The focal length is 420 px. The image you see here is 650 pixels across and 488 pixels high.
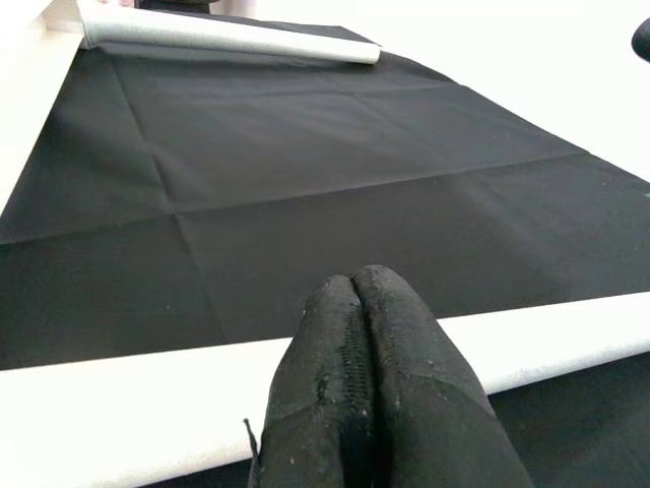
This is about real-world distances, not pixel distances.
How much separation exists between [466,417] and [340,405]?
1.7cm

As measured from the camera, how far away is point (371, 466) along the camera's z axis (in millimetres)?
60

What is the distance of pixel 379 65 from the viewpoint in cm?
80.9

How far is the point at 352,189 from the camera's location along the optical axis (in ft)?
1.374

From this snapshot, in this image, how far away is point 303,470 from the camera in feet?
0.174

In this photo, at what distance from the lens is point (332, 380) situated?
61 millimetres

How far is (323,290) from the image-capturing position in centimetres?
8.4

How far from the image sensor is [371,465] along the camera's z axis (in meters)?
0.060

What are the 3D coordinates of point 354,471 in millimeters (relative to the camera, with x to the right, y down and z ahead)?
(4, 33, 59)

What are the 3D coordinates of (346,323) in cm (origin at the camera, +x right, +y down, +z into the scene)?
(0.3, 1.4, 7.2)

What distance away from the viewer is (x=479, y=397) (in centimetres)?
6.1

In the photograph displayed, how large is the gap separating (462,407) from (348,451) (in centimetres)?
1.7

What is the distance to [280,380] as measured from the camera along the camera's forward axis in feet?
0.213

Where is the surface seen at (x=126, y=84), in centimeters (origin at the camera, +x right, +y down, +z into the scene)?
(-26.4, -20.8, 54.1)

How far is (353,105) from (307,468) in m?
0.630

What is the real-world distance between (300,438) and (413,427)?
16 millimetres
